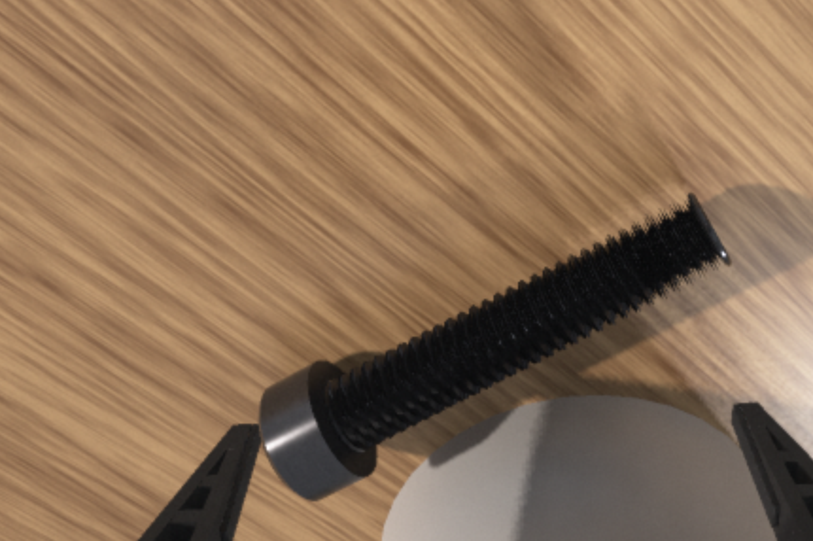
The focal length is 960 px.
* **shift to point the jaws at the roll of tape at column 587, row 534 (cm):** right 2; down 2
* **the bolt camera distance (cm):** 18
* **up-down alignment to the surface at column 702, row 123, tool frame (cm):** up 4
